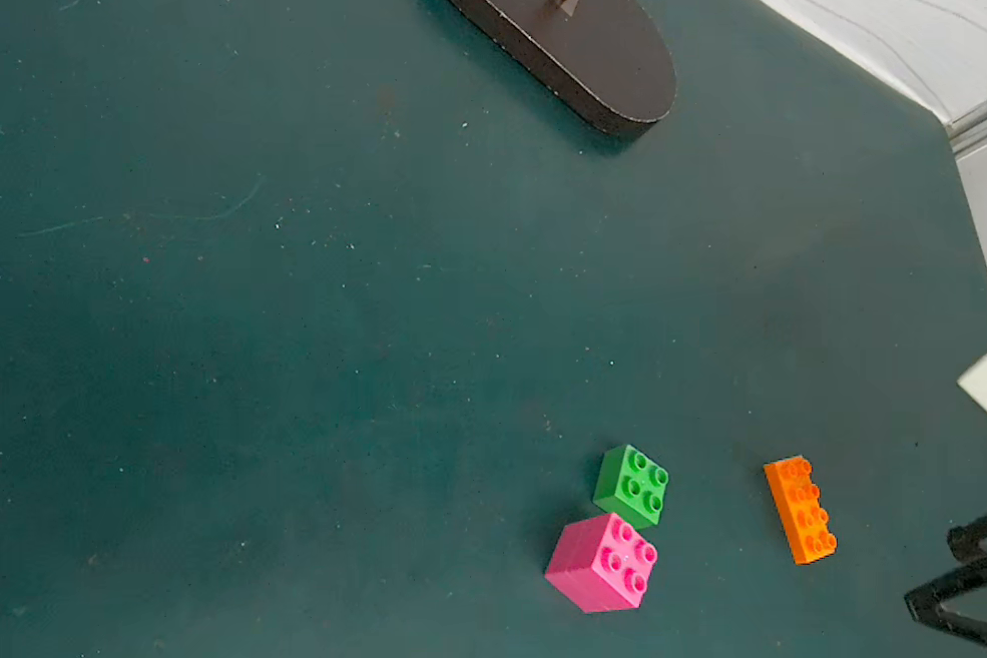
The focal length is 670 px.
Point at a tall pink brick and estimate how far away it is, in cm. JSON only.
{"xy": [600, 563], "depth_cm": 31.4}
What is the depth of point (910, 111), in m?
0.72
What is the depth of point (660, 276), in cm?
44.8
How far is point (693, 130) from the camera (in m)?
0.52
